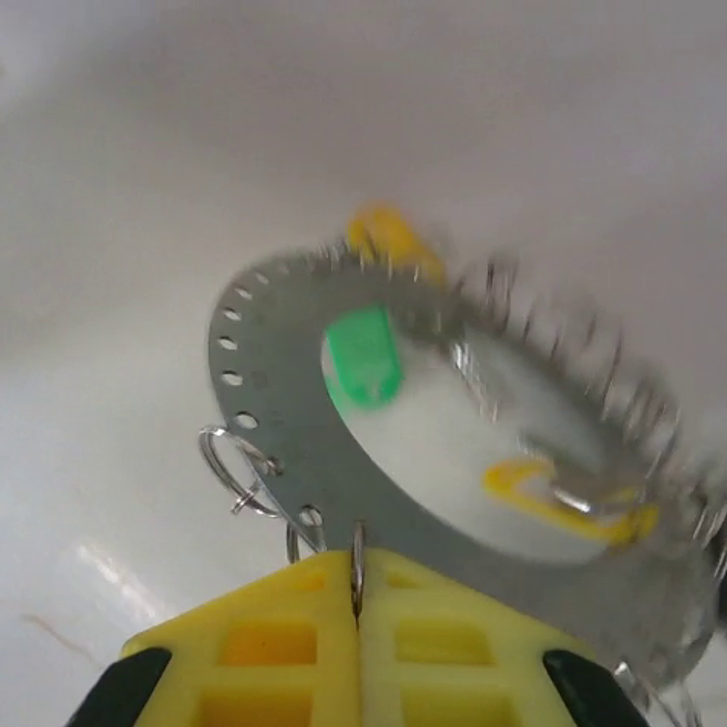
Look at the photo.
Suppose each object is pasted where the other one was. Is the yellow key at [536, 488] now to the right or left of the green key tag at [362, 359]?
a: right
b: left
b

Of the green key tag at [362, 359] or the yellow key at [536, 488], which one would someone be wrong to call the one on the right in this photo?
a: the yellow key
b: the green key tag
b

